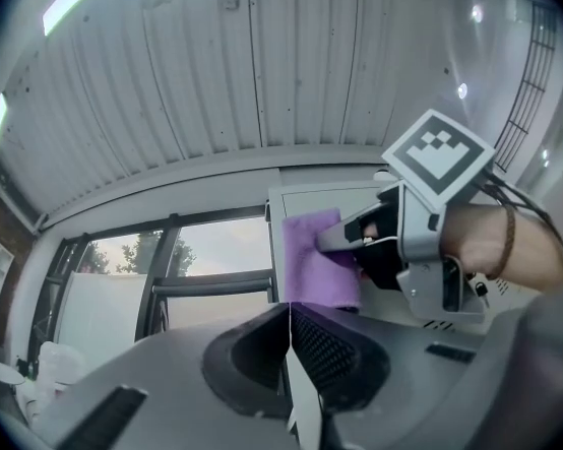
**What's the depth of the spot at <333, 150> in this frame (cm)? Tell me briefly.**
Depth: 122.3 cm.

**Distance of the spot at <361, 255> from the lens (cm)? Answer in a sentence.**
It's 17.1 cm away.

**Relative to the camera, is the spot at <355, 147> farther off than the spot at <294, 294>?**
Yes

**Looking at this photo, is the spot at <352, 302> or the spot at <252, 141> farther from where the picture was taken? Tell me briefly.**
Farther: the spot at <252, 141>

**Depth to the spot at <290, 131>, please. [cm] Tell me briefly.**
Roughly 118.6 cm from the viewpoint.

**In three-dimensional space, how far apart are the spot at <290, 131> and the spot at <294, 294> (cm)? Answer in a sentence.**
I get 134.3 cm.

